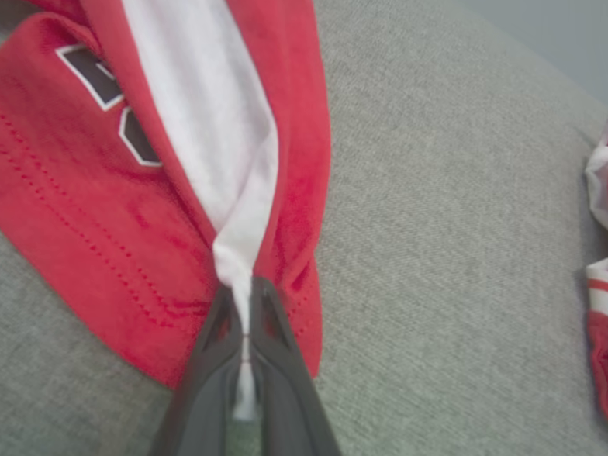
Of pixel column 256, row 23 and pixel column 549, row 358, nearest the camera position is pixel column 256, row 23.
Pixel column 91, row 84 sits 8.8 cm from the camera.
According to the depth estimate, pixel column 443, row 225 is 14.0 cm from the camera.
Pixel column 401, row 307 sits 11.5 cm from the camera.
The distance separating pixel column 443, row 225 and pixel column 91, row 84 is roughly 11.6 cm.
